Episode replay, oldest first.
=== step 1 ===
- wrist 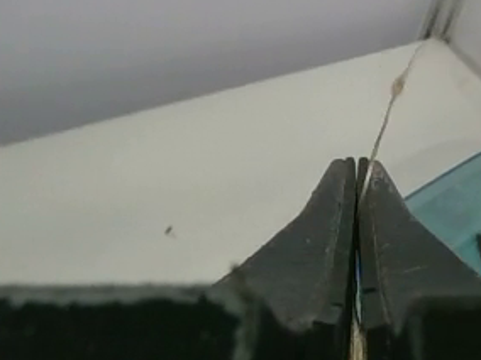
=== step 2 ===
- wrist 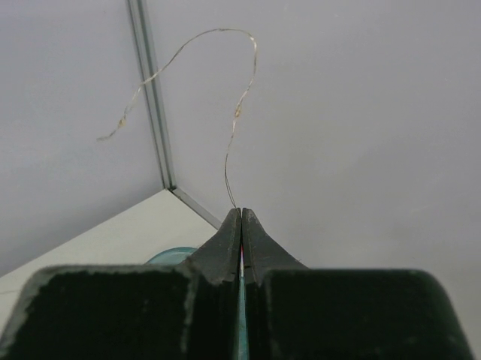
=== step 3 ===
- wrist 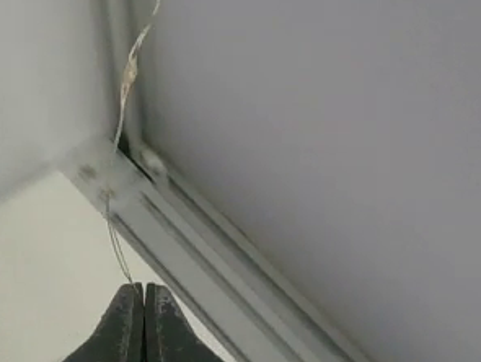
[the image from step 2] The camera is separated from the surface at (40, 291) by thirty-two millimetres.
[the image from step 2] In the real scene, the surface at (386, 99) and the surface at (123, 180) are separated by six hundred forty-three millimetres, point to point.
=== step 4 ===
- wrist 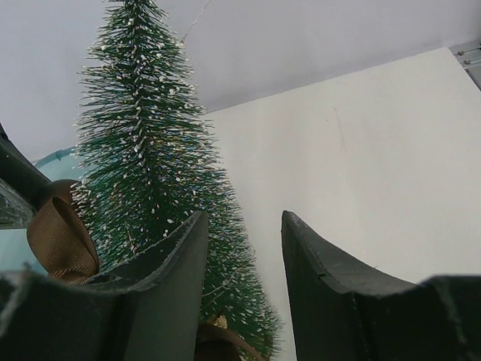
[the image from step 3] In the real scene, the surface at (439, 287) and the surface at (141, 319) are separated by two hundred ninety-seven millimetres, point to point.
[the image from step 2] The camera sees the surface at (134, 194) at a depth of seven hundred ninety-eight millimetres.
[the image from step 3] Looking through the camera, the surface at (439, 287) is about three hundred eighty-one millimetres away.
